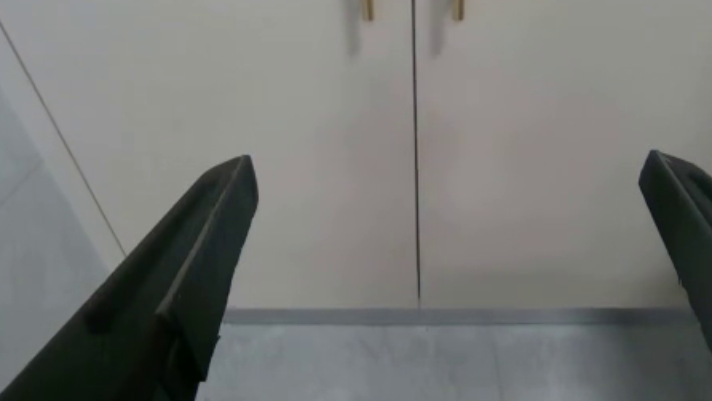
Input: From this vantage point, how far off is the point at (468, 23)? Tell me briefly.
Output: Looks like 48.8 centimeters.
Input: Measure the point at (85, 229) to the point at (123, 189), straight line. Tell me briefly.
Output: Estimated: 9.7 centimeters.
Input: the depth at the point at (577, 40)? Tell me briefly.
Output: 48.5 centimeters from the camera.
Input: Of the point at (609, 205) and the point at (85, 229), is the latter farther from the camera? Reply YES or NO.
Output: YES
Input: Is the point at (553, 72) nearer the camera than the point at (577, 385), or is it the reverse? Tell me briefly.
Output: The point at (553, 72).
Input: Determine the distance from the point at (609, 205) to the point at (468, 23). Tell me briefly.
Output: Somewhere around 29.6 centimeters.
